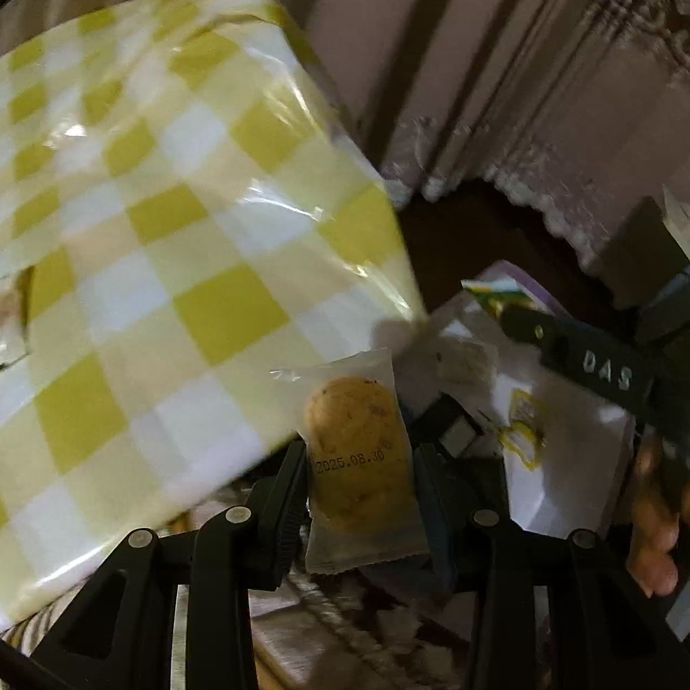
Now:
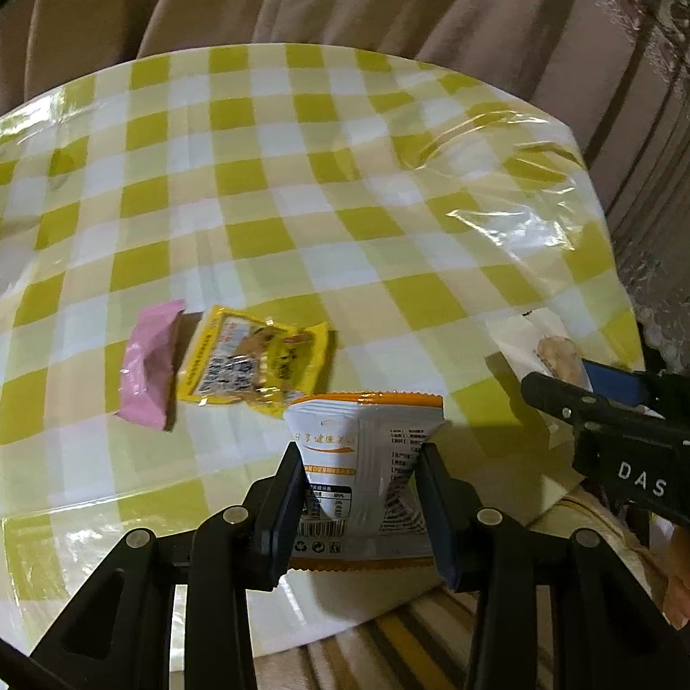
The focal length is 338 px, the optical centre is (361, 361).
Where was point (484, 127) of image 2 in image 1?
[161, 38]
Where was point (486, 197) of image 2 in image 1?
[160, 117]
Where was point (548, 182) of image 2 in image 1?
[218, 64]
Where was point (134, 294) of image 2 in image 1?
out of view
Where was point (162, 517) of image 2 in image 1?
out of view
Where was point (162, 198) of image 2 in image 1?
out of view
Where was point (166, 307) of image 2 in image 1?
out of view
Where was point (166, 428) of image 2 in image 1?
out of view
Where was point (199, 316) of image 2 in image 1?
out of view
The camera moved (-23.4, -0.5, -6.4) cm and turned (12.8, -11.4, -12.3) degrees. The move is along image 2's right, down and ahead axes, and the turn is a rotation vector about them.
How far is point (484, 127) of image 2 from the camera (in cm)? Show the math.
Same point in image 1: (161, 38)
Lens distortion: too large to triangulate
Estimated depth ≈ 31.8 cm
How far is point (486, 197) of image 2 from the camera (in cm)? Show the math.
Same point in image 1: (160, 117)
Lens distortion: too large to triangulate
Estimated depth ≈ 33.8 cm
